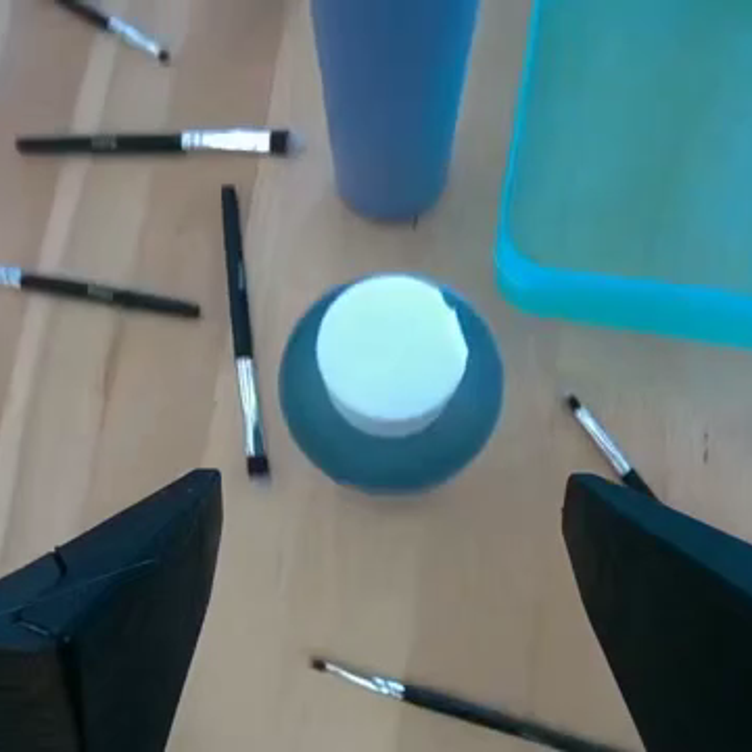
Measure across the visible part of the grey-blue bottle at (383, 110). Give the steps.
True span ≈ 4.5 cm
Edge pixels: (326, 110), (458, 110)
Apparent span = 458 - 326 = 132 px
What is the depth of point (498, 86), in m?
0.307
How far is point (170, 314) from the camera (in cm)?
29.7
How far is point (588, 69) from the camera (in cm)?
30.4
